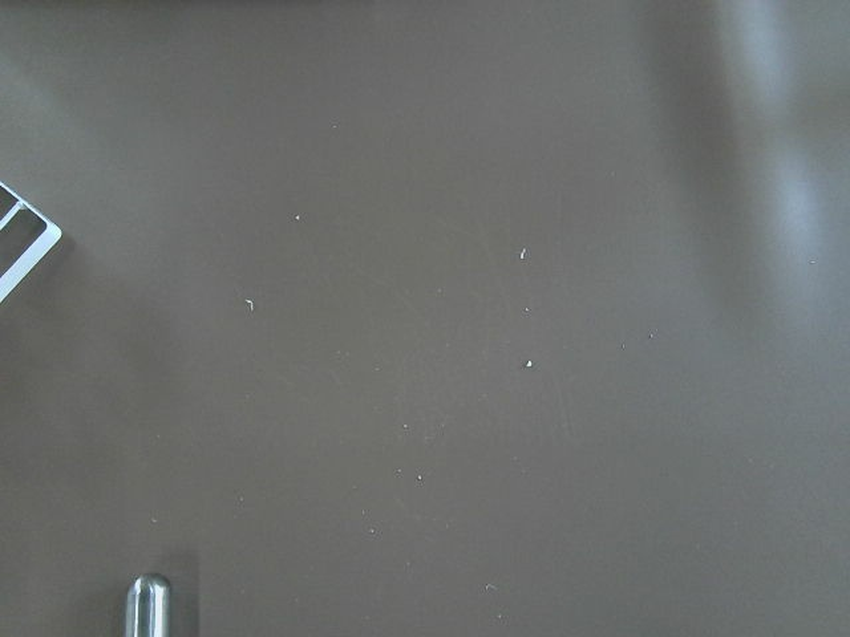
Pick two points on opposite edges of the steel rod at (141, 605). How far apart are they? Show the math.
Actual size ≈ 2.3 cm
Edges: (125, 605), (169, 606)
Size in pixels = √((169 − 125)² + (606 − 605)²) = 44 px
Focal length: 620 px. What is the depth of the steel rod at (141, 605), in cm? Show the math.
Distance from the camera = focal length × actual size / size in pixels = 620 × 2.3 / 44 = 32.4 cm
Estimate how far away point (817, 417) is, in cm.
38.5
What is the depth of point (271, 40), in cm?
42.1
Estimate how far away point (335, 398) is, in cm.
37.6
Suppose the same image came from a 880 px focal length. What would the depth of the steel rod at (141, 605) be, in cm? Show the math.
Distance from the camera = focal length × actual size / size in pixels = 880 × 2.3 / 44 = 46.0 cm
